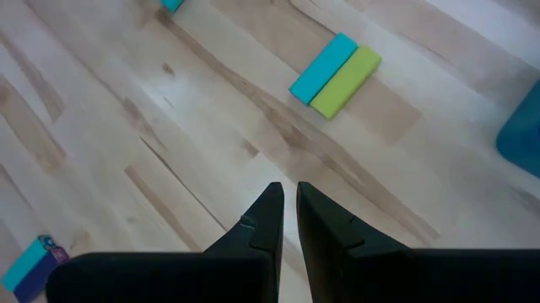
Reading the photo row by row from the bottom, which of the dark purple block at pixel x=30, y=286 or the cyan-blue block at pixel x=342, y=46 would you reach first?
the dark purple block
Once the picture is given a quarter turn to the right, is the yellow-green block at pixel x=359, y=67 positioned higher or lower than the dark purple block at pixel x=30, y=286?
lower
After a left-right flip of the image, is the dark purple block at pixel x=30, y=286 to the right or left of the cyan-blue block at pixel x=342, y=46?
right
If we cropped this photo down to only its left half, would the yellow-green block at pixel x=359, y=67 still be in it?
no
